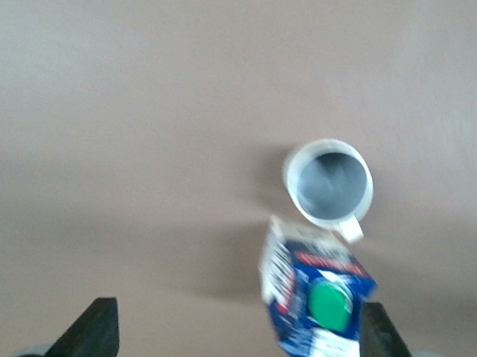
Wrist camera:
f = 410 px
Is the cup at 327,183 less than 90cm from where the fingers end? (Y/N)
Y
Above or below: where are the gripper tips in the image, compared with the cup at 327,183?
Below
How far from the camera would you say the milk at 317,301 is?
30.7cm
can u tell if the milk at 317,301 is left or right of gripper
Right
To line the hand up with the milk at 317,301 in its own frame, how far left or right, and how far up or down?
Right by 4.8cm, then down by 4.9cm
